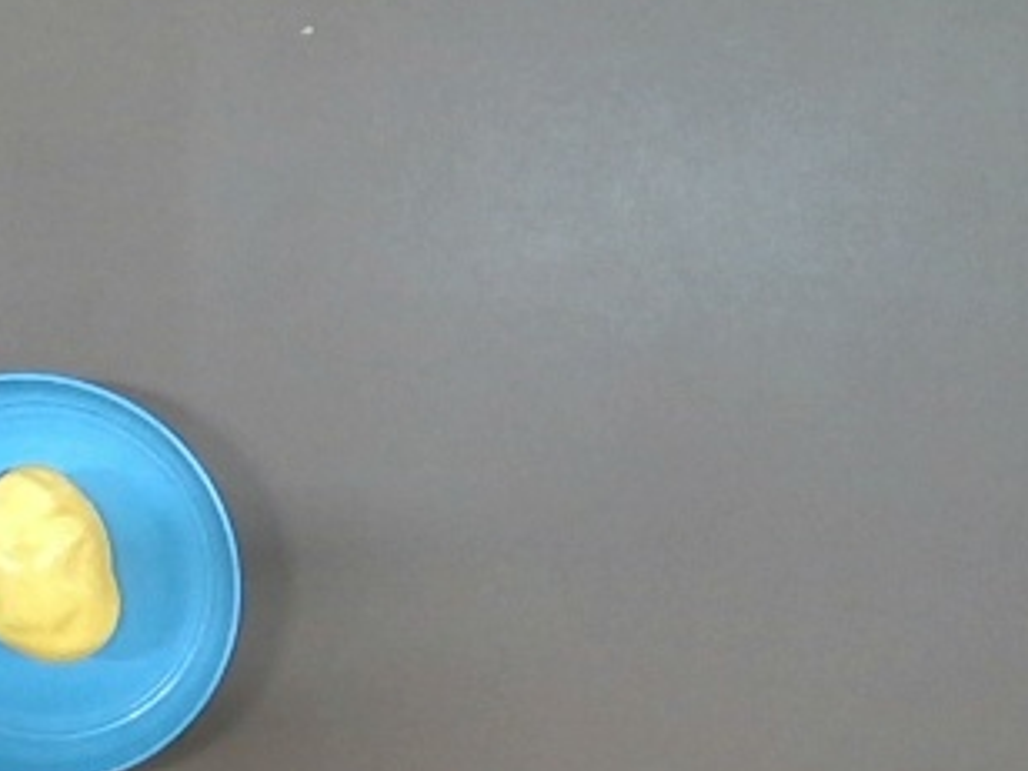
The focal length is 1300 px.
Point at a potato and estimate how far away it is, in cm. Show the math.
Location: (35, 565)
Endpoints: (18, 469), (57, 662)
Span in pixels = sqrt((57 - 18)^2 + (662 - 469)^2) = 197 px
Real span: about 8.9 cm
Depth = focal length * real span / span in pixels = 1300 * 8.9 / 197 = 58.7 cm
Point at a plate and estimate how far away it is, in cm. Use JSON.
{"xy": [168, 649], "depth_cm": 61.9}
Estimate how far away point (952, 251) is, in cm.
59.8
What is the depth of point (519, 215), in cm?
59.9
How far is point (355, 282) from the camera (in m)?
0.604
